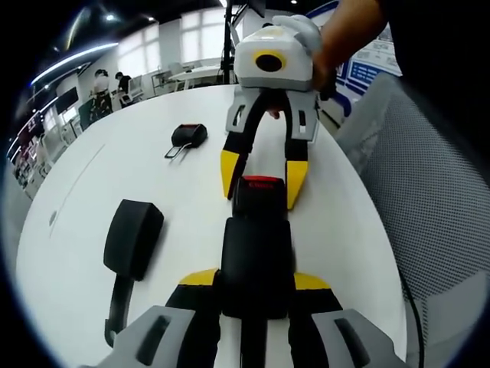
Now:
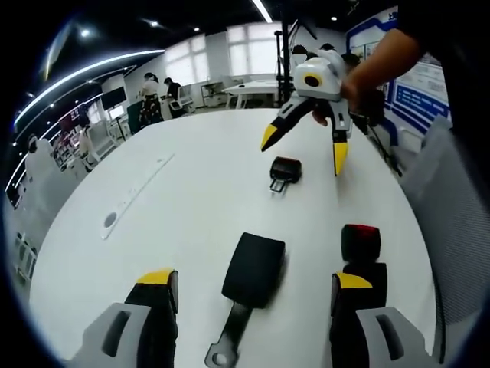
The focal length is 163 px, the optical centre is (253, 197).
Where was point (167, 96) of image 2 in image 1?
[118, 91]
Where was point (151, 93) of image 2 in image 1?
[102, 90]
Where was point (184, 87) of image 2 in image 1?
[135, 79]
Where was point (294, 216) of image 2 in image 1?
[186, 180]
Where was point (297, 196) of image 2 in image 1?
[195, 160]
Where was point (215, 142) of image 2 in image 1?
[139, 126]
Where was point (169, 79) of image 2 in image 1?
[120, 73]
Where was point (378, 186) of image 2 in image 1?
hidden
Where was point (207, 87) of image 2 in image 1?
[157, 77]
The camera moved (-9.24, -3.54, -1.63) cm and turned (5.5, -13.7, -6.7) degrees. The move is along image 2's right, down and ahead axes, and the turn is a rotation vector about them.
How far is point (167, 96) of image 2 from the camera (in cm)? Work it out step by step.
Match in image 1: (118, 91)
Lens distortion: too large to triangulate
Depth by eye ≈ 288.6 cm
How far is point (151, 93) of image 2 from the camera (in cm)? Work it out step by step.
Match in image 1: (102, 90)
Lens distortion: too large to triangulate
Depth by eye ≈ 212.3 cm
